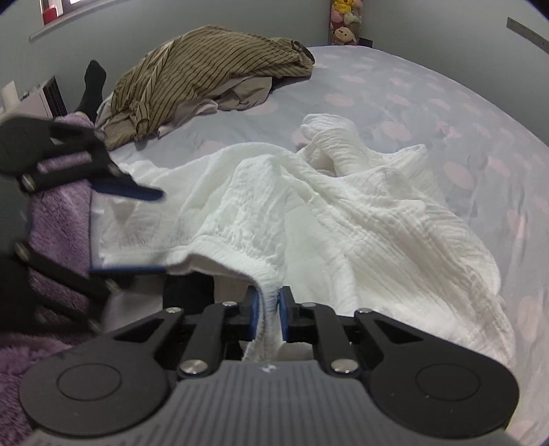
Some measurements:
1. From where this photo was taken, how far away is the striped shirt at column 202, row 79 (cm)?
42.5
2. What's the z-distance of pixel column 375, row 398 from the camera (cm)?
4.4
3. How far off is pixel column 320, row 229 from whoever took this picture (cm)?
19.7
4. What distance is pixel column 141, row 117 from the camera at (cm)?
39.6
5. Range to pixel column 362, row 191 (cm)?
22.4
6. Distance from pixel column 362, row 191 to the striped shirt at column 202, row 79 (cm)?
39.4
